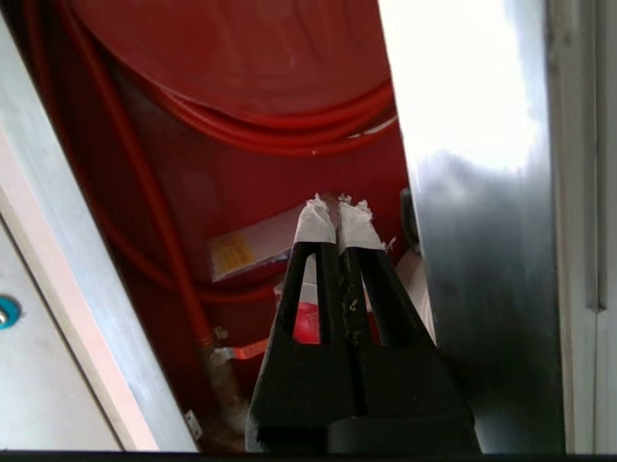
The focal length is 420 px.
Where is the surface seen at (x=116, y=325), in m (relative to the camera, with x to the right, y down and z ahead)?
(-0.193, 0.095, 0.408)

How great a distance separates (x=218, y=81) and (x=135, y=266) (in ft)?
0.798

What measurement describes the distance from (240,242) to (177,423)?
0.740 ft

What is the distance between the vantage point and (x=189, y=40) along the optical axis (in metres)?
0.407

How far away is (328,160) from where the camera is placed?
0.599 meters

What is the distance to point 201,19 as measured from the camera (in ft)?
1.326

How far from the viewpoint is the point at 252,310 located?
1.953 ft

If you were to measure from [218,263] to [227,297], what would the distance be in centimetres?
11.6

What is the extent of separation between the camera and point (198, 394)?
0.555 metres

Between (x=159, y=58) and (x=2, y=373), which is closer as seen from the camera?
(x=159, y=58)

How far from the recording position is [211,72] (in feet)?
1.376

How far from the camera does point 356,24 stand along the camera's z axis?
43.7 centimetres

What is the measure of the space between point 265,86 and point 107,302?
0.271 meters

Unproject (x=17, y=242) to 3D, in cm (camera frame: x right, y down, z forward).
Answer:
(-40.5, 1.6, 56.0)

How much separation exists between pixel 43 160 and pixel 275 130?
243 millimetres

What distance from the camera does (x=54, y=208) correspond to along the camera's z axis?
1.193 ft

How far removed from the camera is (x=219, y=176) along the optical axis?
0.560 m

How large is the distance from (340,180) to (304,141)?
0.128 m

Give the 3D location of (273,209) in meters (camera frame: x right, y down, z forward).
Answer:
(-0.052, -0.031, 0.594)

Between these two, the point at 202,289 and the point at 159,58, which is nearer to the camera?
the point at 159,58

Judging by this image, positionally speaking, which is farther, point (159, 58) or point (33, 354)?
point (33, 354)
